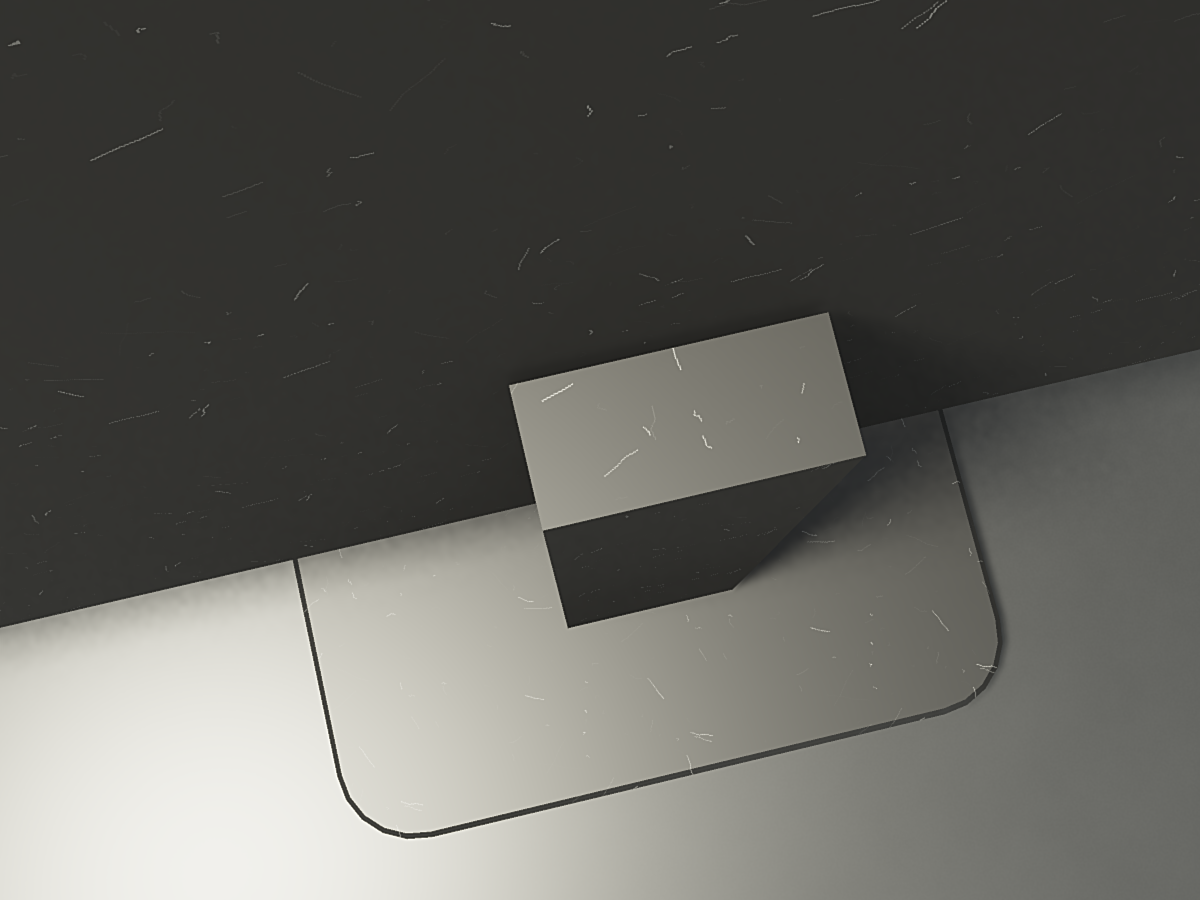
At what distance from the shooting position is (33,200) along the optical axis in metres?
0.16

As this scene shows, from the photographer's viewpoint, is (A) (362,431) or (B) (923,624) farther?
(B) (923,624)

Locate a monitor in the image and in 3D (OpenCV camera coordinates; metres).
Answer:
[643, 309], at (0.007, -0.021, 0.256)

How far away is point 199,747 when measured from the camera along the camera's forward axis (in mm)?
545

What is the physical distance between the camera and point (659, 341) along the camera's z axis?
0.28 meters

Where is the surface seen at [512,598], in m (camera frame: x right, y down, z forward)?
(-0.028, 0.048, 0.543)

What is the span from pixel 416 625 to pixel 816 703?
0.431 ft

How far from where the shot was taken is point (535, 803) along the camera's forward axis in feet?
1.75

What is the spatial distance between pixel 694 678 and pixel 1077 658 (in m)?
0.13

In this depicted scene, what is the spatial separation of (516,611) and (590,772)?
5.7 centimetres

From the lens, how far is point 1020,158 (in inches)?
8.75

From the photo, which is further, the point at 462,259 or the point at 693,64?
the point at 462,259

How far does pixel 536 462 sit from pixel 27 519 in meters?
0.10

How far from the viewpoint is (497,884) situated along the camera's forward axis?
538mm

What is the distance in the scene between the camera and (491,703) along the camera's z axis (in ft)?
1.76

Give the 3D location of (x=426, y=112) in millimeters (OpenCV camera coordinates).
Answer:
(-16, -32, 159)

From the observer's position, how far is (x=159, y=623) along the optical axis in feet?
1.81

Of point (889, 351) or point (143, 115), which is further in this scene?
point (889, 351)
